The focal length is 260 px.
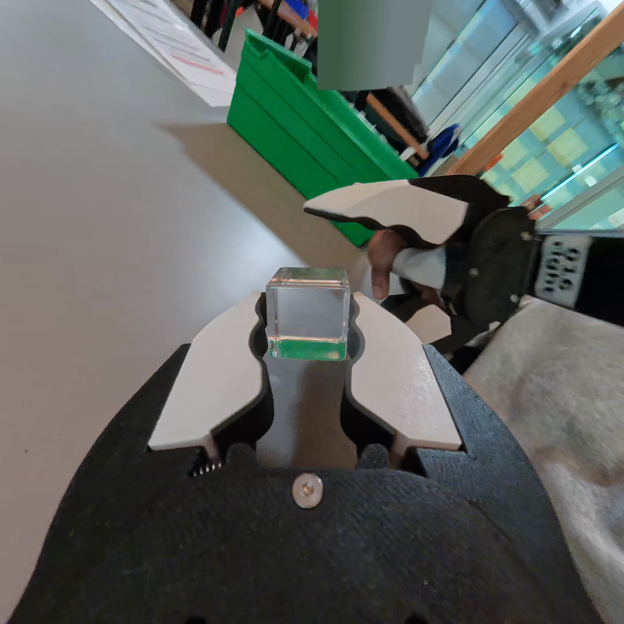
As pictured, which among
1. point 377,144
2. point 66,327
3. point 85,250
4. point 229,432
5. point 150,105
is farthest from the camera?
point 377,144

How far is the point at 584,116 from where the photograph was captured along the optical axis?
4.334 m

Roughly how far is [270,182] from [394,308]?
260 mm

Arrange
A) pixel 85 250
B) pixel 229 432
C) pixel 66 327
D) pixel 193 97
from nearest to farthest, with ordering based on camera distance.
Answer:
pixel 229 432 < pixel 66 327 < pixel 85 250 < pixel 193 97

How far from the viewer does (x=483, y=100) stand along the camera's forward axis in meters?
4.782

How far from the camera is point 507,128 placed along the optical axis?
6.883 feet

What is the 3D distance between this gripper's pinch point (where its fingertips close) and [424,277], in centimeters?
9.6

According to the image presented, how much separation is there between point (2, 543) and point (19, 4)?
0.450 m

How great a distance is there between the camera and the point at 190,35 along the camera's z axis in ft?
1.605

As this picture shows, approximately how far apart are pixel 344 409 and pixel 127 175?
25.6 cm

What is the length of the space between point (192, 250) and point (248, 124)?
0.850 feet

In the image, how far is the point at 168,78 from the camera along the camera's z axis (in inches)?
13.69

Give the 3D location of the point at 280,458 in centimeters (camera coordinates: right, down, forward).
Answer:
(-1.9, 9.1, 16.2)

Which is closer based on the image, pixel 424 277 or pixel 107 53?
pixel 424 277

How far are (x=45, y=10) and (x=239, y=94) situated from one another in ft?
0.650

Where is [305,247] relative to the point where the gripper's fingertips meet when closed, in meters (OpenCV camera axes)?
(-0.006, -0.069, 0.173)

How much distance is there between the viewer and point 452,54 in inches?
191.05

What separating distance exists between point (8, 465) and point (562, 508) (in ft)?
1.012

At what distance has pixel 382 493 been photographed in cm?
4.9

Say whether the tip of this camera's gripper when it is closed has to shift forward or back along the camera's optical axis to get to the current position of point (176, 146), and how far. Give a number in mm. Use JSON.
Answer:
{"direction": "forward", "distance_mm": 133}

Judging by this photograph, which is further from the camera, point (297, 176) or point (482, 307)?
point (297, 176)

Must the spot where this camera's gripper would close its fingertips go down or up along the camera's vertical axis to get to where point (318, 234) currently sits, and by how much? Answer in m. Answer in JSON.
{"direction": "up", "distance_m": 0.095}

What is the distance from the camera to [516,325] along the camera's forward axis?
28.7 cm

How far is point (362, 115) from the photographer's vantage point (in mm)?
1477

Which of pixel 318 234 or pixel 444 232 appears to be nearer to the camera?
pixel 444 232

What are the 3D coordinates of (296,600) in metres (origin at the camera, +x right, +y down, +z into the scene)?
(-0.002, 0.042, 0.038)

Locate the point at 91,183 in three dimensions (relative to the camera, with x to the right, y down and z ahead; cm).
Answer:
(-16.1, -9.4, 19.2)
